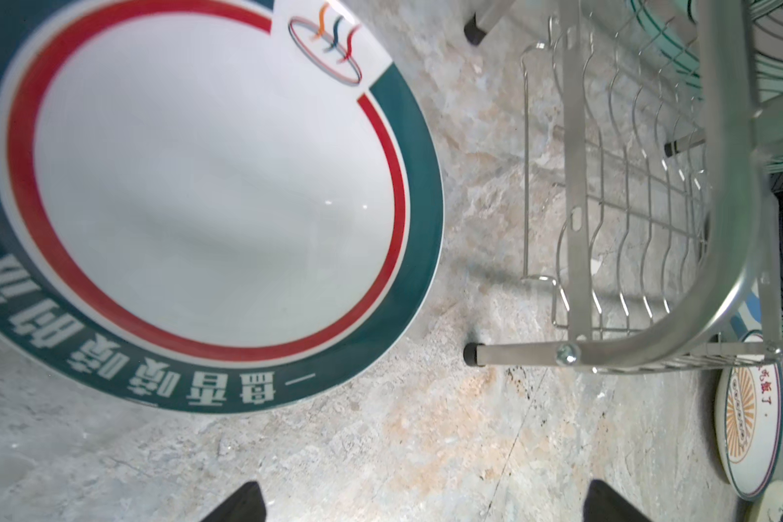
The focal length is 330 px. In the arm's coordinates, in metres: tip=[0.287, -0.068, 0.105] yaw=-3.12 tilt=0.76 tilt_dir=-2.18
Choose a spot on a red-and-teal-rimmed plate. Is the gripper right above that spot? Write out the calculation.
Red-and-teal-rimmed plate: pixel (201, 196)
Spot straight below the gripper: (331, 427)
Gap right in the image ≈ -0.065 m
Gap up in the image ≈ 0.104 m
Image right, in the arm's axes = (cos(yaw), sin(yaw)) = (cos(-3.12), sin(-3.12)) = (-1.000, -0.022)
Image up, in the arm's axes = (-sin(yaw), cos(yaw)) = (0.022, -1.000)
Move = gap right × image right + gap up × image up = -0.065 × (-1.000, -0.022) + 0.104 × (0.022, -1.000) = (0.067, -0.103) m
Goal = tip + move = (0.287, -0.068) + (0.067, -0.103) = (0.354, -0.171) m
Distance to move = √(0.067² + (-0.103)²) = 0.123 m
Lined up (within 0.02 m)? 0.123 ≥ 0.02, so no
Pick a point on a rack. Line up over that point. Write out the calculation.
Rack: pixel (669, 233)
Spot straight below the gripper: (331, 427)
Gap right in the image ≈ 0.387 m
Gap up in the image ≈ 0.163 m
Image right, in the arm's axes = (cos(yaw), sin(yaw)) = (cos(-3.12), sin(-3.12)) = (-1.000, -0.022)
Image up, in the arm's axes = (-sin(yaw), cos(yaw)) = (0.022, -1.000)
Move = gap right × image right + gap up × image up = 0.387 × (-1.000, -0.022) + 0.163 × (0.022, -1.000) = (-0.383, -0.172) m
Goal = tip + move = (0.287, -0.068) + (-0.383, -0.172) = (-0.096, -0.240) m
Distance to move = √((-0.383)² + (-0.172)²) = 0.420 m
Lined up already (within 0.02 m)? 0.420 ≥ 0.02, so no
